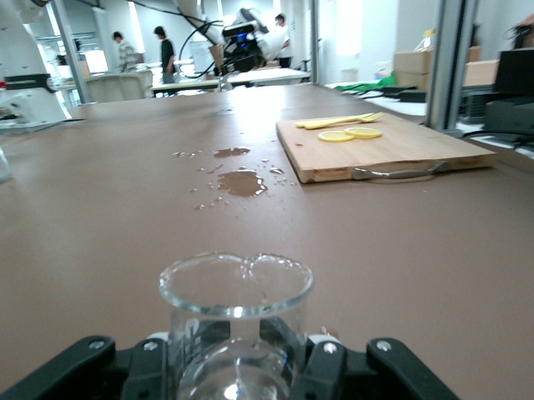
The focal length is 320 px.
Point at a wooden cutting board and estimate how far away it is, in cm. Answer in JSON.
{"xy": [409, 145], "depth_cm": 44.6}
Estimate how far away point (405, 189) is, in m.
0.350
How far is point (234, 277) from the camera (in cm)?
12.8
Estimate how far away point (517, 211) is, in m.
0.287
